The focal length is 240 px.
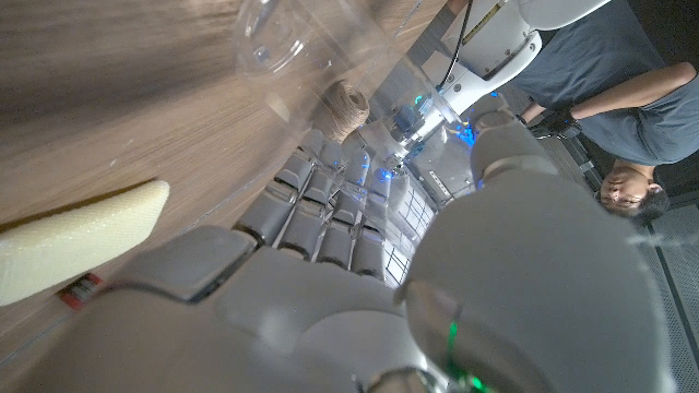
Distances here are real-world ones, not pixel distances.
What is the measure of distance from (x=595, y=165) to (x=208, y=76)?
2.19 metres

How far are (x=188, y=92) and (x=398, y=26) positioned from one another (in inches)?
14.48

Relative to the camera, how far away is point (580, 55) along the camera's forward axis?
1019 mm

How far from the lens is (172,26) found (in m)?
0.12

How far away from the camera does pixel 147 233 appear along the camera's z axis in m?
0.23

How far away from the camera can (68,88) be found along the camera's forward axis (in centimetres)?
10.8

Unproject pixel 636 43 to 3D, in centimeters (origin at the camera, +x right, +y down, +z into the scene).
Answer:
(109.8, -58.2, 94.7)

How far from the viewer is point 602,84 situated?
3.459 ft

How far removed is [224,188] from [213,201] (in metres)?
0.03

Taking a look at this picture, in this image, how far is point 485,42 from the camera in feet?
0.82

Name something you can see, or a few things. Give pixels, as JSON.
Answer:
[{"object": "person", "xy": [627, 98]}]

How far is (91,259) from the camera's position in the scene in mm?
187

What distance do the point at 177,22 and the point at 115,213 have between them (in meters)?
0.13

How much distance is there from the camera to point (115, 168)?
0.544 ft

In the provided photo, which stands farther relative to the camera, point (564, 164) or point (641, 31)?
point (564, 164)

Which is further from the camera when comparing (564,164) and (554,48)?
(564,164)

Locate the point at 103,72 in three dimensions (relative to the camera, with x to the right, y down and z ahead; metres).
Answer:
(-0.117, -0.057, 0.113)

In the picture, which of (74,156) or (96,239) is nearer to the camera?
(74,156)
